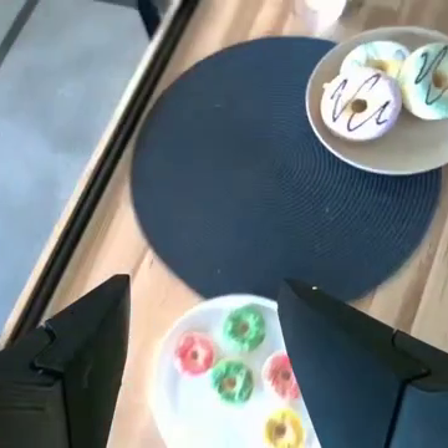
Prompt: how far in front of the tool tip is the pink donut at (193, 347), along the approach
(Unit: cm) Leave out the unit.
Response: 28.5

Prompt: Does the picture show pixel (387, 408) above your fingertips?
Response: no

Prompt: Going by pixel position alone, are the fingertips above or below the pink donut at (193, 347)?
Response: above

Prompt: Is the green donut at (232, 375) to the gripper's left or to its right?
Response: right

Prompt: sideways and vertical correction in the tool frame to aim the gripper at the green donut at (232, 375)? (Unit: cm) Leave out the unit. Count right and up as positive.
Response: (4.9, -24.4)

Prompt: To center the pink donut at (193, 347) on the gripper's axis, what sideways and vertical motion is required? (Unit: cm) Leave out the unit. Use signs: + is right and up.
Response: (0.8, -22.7)

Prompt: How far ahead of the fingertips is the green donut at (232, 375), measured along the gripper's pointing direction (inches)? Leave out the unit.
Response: 10.2

